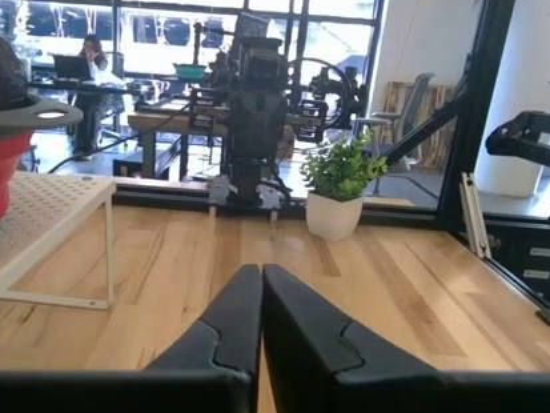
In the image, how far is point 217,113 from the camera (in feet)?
1.871

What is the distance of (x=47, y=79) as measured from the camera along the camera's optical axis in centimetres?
388.7

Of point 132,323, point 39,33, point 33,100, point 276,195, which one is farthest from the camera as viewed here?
point 39,33

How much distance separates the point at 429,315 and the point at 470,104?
1.283 feet

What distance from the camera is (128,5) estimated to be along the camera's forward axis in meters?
4.009

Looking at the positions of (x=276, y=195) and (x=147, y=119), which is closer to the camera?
(x=276, y=195)

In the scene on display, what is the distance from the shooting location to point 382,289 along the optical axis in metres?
0.551

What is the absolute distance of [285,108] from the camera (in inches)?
22.38

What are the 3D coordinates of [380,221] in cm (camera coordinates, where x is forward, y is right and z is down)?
(79.1, 18.3, 2.7)

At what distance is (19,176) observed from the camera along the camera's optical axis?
0.376 meters

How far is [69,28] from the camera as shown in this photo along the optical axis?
12.999ft

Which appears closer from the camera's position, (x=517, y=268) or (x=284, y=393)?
(x=284, y=393)

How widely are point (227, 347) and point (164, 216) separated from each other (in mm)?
666

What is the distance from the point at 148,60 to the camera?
13.500ft

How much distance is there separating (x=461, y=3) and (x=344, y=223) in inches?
179.68

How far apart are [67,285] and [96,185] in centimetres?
15.6

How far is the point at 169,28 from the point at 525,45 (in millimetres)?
3207

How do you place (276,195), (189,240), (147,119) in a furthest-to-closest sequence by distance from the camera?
1. (147,119)
2. (276,195)
3. (189,240)

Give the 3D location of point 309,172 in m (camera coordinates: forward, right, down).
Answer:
(0.684, 0.052, -0.053)

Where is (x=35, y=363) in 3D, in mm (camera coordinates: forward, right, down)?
(342, -202, 133)

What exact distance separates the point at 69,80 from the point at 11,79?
416.6cm

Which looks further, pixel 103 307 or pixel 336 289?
pixel 336 289

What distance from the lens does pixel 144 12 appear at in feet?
13.223
